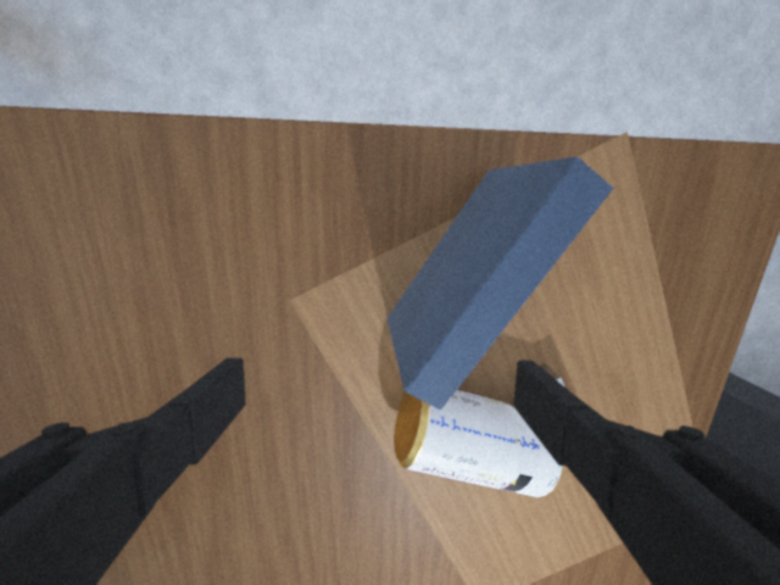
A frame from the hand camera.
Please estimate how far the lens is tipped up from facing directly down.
18°
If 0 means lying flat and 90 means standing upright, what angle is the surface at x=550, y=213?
0°
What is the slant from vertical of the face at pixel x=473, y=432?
50°
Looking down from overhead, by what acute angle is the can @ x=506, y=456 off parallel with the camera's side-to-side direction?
20°
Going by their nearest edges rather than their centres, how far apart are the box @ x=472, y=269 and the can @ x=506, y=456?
3.3 cm
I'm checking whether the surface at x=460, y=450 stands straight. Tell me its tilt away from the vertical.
75°
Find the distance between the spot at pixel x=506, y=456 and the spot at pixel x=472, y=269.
15.3 cm
